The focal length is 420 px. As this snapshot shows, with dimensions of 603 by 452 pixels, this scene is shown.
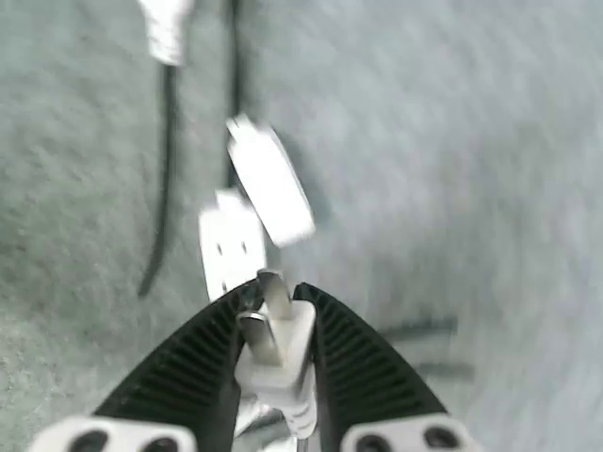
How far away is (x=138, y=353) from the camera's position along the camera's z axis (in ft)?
0.827

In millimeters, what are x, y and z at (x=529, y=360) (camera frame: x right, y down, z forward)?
(147, 90, 287)

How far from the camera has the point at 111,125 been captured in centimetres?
19.6

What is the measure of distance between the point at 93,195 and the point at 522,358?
0.280m

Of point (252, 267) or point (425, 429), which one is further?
point (252, 267)

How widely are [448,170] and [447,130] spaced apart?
21mm

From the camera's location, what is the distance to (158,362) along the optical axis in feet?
0.305

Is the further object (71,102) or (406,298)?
(406,298)

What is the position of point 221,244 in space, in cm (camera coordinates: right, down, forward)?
(-4.5, 0.9, 21.5)

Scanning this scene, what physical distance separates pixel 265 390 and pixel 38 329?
0.198 metres

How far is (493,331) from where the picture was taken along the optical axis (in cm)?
27.2

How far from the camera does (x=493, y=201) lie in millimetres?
231

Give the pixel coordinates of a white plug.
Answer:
(278, 353)

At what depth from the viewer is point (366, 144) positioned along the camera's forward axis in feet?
0.688

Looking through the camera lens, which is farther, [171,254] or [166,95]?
[171,254]

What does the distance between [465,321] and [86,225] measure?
22.4cm

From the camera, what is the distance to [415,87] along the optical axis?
0.200m

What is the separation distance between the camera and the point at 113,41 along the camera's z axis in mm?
181
